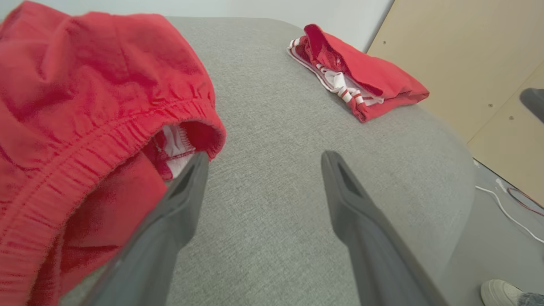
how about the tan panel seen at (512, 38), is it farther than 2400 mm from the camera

no

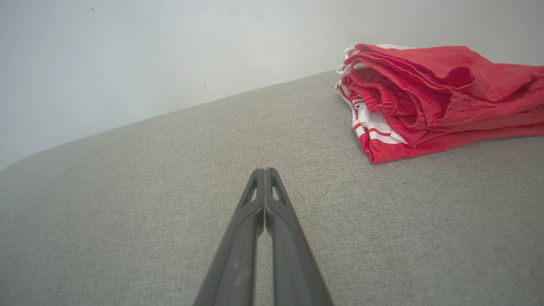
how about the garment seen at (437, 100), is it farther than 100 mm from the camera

yes

